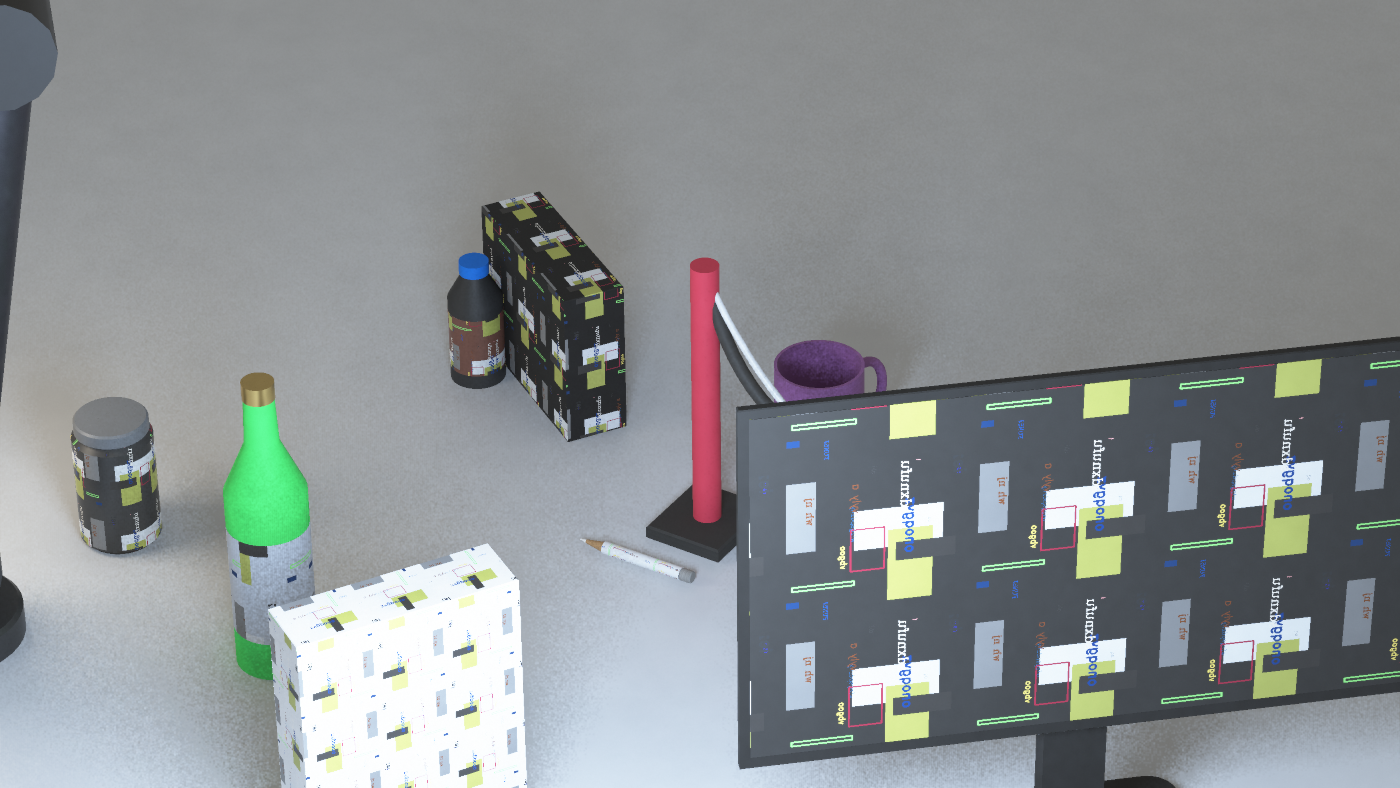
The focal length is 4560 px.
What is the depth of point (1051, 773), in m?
3.890
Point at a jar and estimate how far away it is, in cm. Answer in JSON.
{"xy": [115, 475], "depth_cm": 426.5}
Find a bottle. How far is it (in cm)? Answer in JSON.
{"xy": [264, 528], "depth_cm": 406.2}
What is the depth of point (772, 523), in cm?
368.1
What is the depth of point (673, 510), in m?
4.348
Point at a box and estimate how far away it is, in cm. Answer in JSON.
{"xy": [558, 316], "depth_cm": 440.5}
